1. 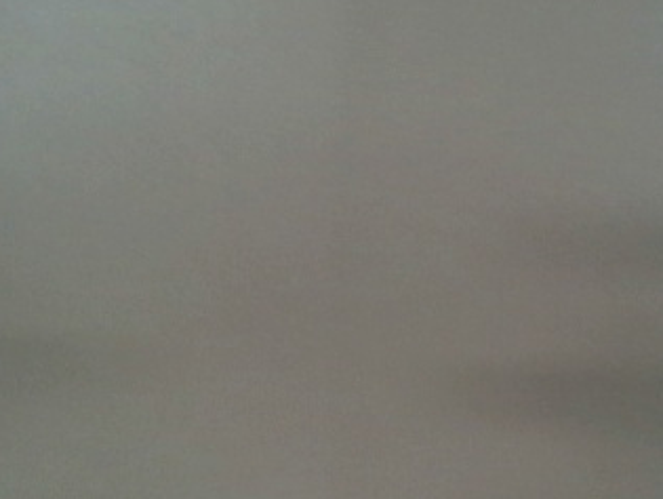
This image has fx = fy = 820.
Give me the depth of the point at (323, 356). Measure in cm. around 49.4 cm
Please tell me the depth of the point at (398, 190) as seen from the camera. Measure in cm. around 46.9 cm
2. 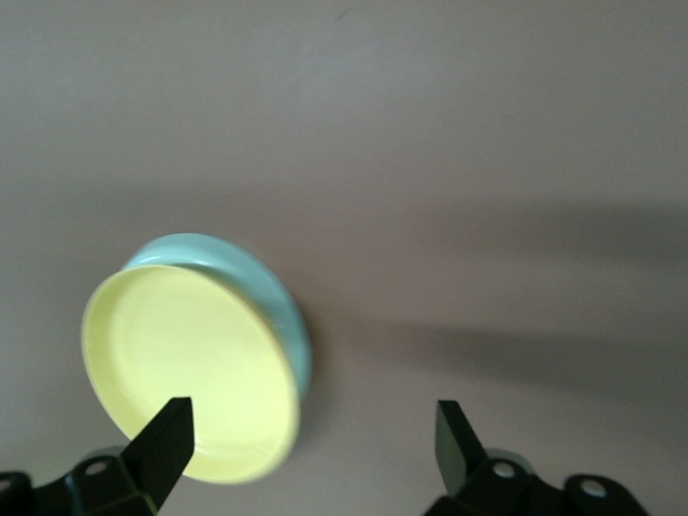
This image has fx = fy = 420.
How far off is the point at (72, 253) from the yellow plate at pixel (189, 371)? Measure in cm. around 14.6 cm
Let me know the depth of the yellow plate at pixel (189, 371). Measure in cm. around 33.1 cm
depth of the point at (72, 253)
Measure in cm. around 35.2 cm
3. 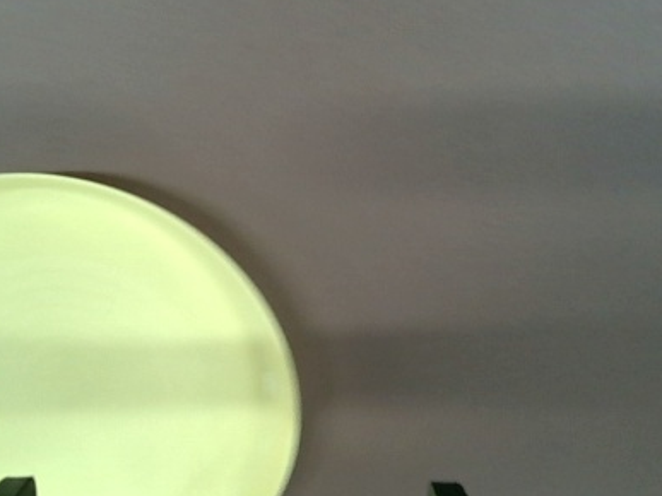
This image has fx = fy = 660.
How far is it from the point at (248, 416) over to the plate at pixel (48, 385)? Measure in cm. around 8.0 cm
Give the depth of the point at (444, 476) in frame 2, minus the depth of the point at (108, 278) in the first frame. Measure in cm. -36.3 cm
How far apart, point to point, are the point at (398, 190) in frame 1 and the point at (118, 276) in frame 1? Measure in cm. around 17.5 cm
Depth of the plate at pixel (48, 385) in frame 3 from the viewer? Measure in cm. around 25.2 cm
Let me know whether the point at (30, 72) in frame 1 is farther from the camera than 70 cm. no
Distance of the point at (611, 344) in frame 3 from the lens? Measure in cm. around 26.5 cm
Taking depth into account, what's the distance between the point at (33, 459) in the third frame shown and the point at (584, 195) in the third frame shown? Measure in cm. around 23.8 cm
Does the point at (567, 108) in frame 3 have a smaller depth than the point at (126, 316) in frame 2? yes
